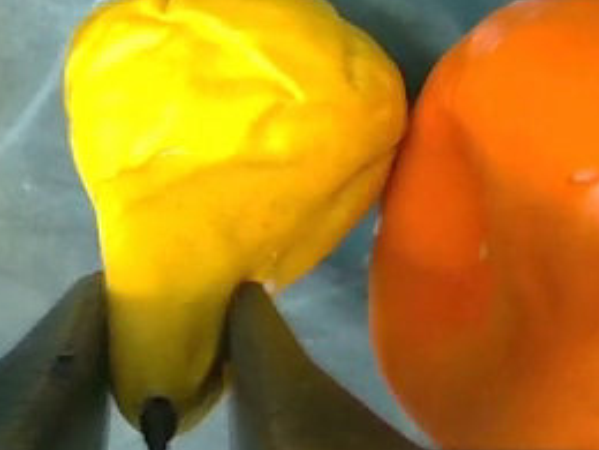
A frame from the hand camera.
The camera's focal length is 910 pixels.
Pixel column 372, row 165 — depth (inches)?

~6.2 inches

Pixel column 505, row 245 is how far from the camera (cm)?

~13.9 centimetres

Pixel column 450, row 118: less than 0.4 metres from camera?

yes

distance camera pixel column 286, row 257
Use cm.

~14.8 centimetres

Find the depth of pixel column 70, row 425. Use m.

~0.098 metres

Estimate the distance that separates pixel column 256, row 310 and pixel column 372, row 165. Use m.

~0.044 metres

